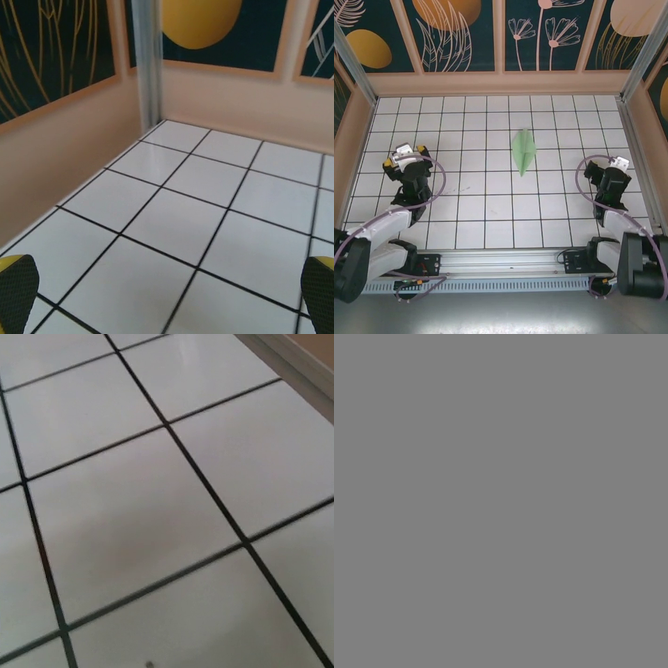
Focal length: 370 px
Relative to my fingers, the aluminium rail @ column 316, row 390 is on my right.
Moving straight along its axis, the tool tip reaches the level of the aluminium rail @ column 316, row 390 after 0.190 m.
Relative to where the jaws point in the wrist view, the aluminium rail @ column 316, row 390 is 0.006 m up.
